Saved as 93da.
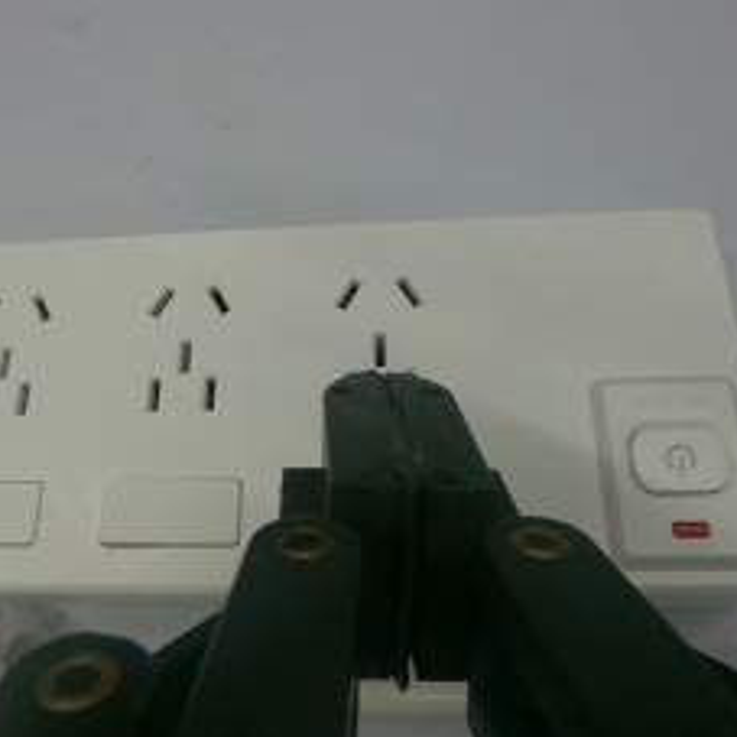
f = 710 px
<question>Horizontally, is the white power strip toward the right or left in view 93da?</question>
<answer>Left</answer>
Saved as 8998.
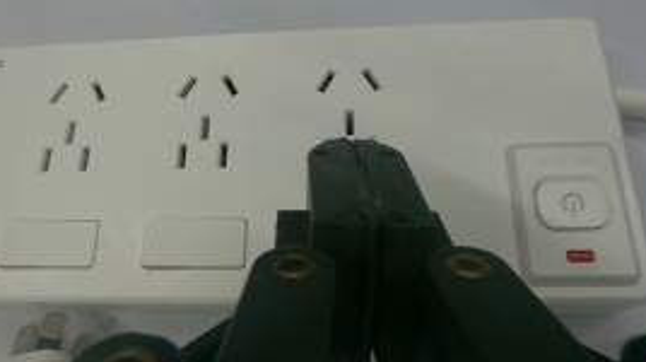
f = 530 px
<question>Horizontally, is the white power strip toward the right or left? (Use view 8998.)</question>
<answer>Left</answer>
